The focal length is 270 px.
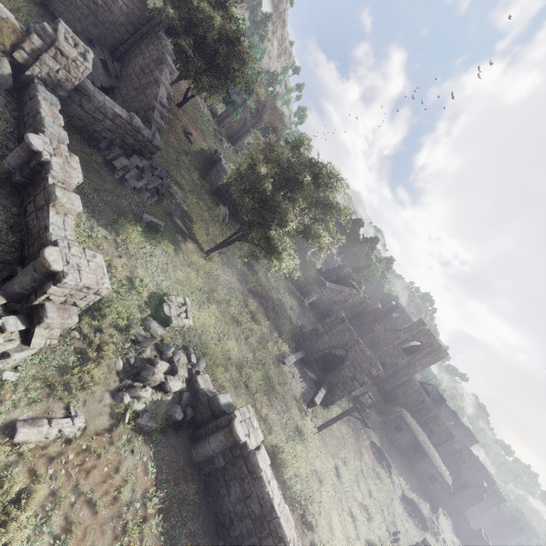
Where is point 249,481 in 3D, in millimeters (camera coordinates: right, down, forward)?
(-757, 6733, 8812)

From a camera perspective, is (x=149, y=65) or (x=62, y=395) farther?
(x=149, y=65)

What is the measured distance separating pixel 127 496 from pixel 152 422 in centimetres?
180

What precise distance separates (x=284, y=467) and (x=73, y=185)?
14207 millimetres

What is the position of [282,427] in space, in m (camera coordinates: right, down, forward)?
(0.51, 8.04, 14.18)

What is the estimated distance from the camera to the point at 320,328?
941 inches

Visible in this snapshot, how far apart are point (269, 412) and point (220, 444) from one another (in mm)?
5959

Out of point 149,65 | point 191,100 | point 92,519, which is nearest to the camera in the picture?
point 92,519

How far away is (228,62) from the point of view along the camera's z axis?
21.2 metres

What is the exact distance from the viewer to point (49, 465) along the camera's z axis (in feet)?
19.7

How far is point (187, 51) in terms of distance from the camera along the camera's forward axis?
19.6 m

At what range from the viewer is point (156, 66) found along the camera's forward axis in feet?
54.9

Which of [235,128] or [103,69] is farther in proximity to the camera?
[235,128]

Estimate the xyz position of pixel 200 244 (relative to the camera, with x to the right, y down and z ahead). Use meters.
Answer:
(-4.92, -1.93, 18.42)

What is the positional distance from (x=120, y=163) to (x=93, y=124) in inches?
77.5

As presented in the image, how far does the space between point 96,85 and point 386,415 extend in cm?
4031

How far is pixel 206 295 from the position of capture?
15633 mm

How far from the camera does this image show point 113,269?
1063 centimetres

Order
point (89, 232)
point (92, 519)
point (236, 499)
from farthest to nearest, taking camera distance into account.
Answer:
point (89, 232), point (236, 499), point (92, 519)

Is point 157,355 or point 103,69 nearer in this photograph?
point 157,355

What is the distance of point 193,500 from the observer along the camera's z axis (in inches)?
333

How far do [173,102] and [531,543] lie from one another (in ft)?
337

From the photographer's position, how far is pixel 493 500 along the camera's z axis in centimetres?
5316
